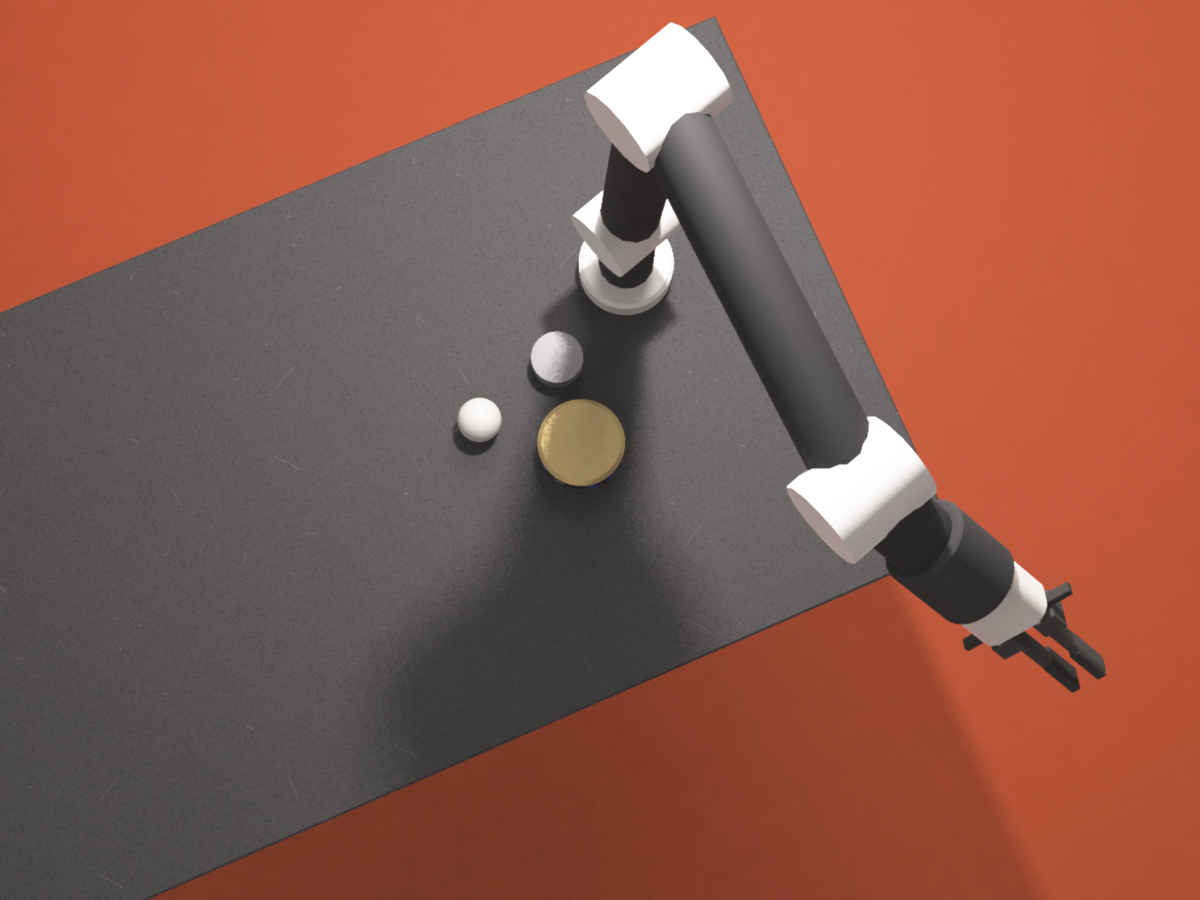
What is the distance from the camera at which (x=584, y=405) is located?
1.85 metres

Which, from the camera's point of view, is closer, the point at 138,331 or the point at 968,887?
the point at 138,331

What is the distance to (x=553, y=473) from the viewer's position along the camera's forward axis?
184.1 centimetres

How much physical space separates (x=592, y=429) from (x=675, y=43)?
596 mm

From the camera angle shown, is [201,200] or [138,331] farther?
[201,200]

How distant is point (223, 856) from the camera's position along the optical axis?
181.8cm

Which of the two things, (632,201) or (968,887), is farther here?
(968,887)

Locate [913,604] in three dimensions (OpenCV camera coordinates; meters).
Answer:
(0.441, 0.217, 2.677)

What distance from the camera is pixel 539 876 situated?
8.599 feet

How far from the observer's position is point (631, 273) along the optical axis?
1.81 metres

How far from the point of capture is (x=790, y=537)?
1.86 m

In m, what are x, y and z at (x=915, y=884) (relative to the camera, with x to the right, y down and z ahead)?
(0.434, 0.598, 2.621)

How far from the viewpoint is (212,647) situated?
184.8cm

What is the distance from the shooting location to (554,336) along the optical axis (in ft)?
6.12

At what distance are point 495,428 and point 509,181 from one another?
10.19 inches

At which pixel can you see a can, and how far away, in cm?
(581, 444), 184.2 cm

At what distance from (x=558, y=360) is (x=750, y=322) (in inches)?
22.20

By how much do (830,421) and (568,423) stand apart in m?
0.57
